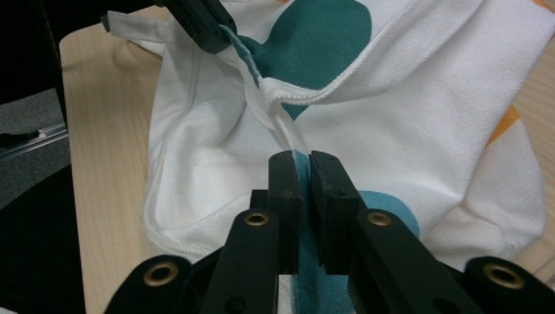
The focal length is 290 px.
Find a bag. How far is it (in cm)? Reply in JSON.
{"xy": [375, 81], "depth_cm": 11.3}
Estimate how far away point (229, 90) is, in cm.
22.6
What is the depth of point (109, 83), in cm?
29.2
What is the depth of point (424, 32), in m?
0.109
